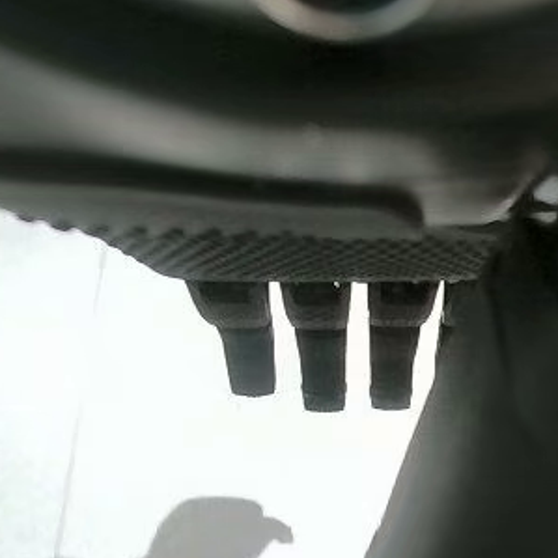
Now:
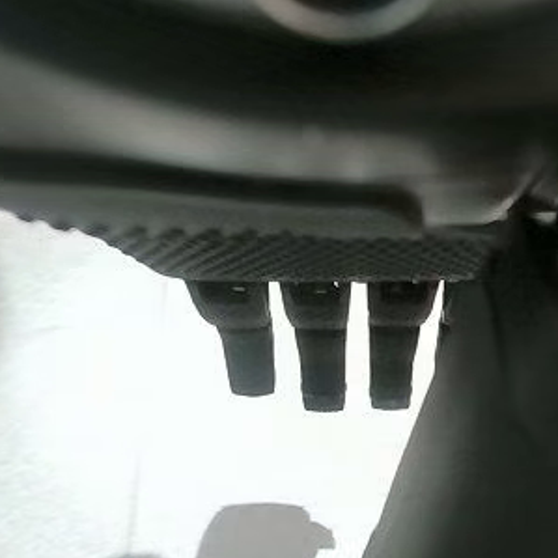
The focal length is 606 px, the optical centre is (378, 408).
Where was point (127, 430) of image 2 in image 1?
[63, 429]
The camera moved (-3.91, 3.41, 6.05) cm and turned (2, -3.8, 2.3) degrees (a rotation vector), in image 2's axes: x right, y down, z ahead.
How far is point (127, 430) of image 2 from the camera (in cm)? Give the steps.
Same point in image 1: (63, 429)
Lens distortion: small
Corrected for the turn = (63, 429) rotated by (-2, 3.8, -2.3) degrees = (113, 461)
Disparity in y = 461 - 430 = 31 px
Pixels from centre = 461 - 408 = 53 px
Depth = (focal length · move down - pixels from centre · move ahead) / disparity = (606 · 3.41 - 53 · 6.05) / 31 = (2066.46 - 320.65) / 31 = 1745.81 / 31 = 56.3 cm
